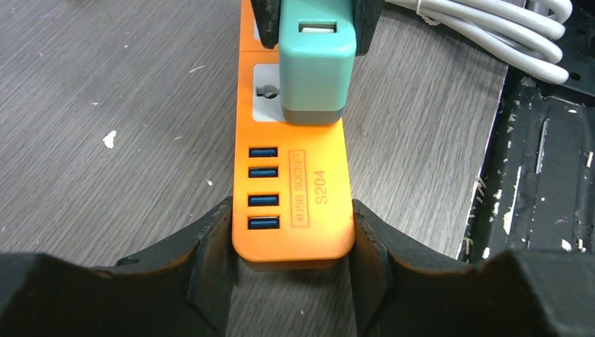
How far are you from the orange power strip located at (292, 228)? Measure from the fingertips.
1: 3.2cm 2: 2.1cm

1

